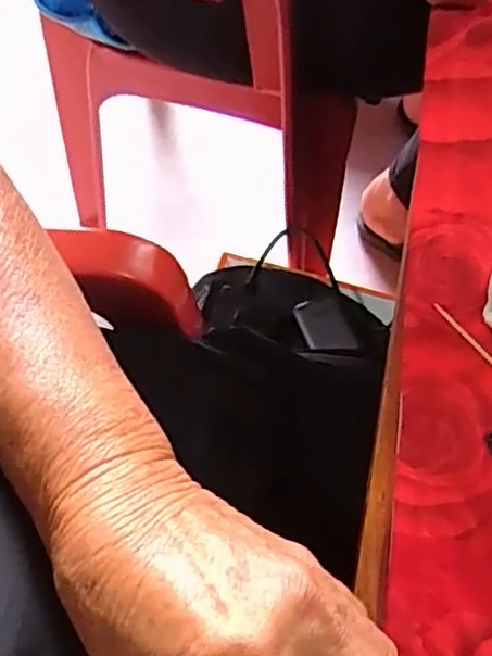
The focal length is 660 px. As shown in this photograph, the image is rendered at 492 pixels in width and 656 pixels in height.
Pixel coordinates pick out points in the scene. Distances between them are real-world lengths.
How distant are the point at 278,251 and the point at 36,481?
564 millimetres

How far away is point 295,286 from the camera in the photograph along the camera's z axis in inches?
30.20

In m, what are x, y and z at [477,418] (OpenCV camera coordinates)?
(0.113, 0.045, 0.310)

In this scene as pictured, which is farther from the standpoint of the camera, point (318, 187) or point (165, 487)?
point (318, 187)

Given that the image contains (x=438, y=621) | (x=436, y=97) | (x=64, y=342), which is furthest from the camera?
(x=436, y=97)

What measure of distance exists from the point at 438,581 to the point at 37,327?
0.201 metres

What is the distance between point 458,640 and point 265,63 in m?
0.494

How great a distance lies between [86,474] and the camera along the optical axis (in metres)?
0.218

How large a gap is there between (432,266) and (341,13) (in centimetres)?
31.7

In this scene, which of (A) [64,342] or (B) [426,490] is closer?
(A) [64,342]

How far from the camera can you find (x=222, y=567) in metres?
0.198

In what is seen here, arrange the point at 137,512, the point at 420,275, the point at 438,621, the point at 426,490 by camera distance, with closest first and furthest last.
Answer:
the point at 137,512
the point at 438,621
the point at 426,490
the point at 420,275

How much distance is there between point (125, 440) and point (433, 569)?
0.508ft

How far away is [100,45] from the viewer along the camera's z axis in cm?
66.7

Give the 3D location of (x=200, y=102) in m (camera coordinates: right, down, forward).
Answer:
(-0.040, -0.204, 0.675)

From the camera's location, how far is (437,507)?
29.6 cm

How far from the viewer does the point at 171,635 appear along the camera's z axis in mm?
184

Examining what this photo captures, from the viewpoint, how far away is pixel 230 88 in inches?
25.40

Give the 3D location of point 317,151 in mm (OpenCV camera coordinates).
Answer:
(73, -167, 689)

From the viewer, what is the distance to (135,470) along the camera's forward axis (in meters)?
0.224

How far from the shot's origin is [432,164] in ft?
1.233

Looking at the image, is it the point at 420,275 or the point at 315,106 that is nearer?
the point at 420,275

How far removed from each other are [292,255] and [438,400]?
458 mm
